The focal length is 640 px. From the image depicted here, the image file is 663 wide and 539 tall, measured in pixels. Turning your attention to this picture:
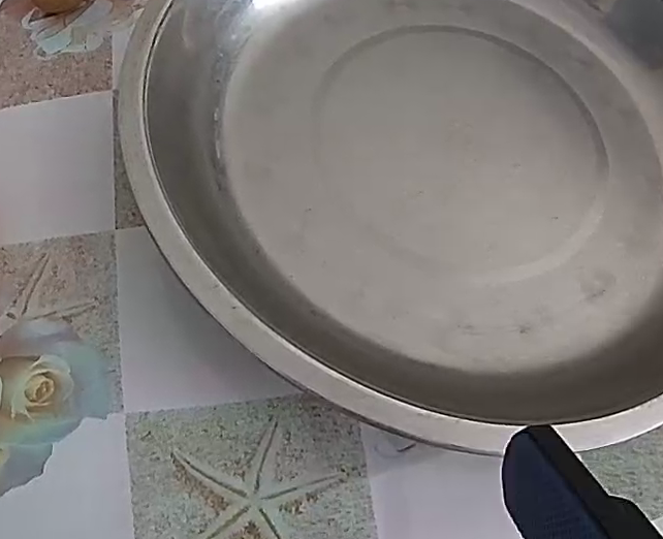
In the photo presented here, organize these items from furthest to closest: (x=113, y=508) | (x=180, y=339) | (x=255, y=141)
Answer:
(x=255, y=141) > (x=180, y=339) > (x=113, y=508)

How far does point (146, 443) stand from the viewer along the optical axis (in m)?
0.17

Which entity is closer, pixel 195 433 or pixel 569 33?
pixel 195 433

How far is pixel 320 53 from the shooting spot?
236 millimetres

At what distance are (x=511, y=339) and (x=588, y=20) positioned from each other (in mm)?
154

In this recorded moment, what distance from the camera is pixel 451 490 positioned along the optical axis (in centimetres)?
17.2

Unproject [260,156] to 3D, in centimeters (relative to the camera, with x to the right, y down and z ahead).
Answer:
(-2.4, -3.9, 21.3)

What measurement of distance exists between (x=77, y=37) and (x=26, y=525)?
7.41 inches

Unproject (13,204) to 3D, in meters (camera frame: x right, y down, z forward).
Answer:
(-0.109, -0.022, 0.199)

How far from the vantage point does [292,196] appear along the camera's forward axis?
0.21 metres

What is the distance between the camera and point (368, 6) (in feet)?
0.81

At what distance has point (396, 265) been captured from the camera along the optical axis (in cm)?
20.1

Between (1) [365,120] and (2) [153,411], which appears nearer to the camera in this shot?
(2) [153,411]

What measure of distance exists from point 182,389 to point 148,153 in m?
0.07

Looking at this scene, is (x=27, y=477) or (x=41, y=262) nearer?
(x=27, y=477)

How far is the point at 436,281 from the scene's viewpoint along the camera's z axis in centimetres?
20.0

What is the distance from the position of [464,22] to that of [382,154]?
81 mm

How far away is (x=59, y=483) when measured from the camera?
0.16 metres

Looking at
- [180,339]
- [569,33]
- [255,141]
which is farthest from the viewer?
[569,33]

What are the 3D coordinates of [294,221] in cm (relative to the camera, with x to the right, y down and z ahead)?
(-1.2, -1.5, 20.4)

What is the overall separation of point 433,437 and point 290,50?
6.19 inches

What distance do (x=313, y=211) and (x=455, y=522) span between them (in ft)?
0.35

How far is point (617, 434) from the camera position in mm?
149
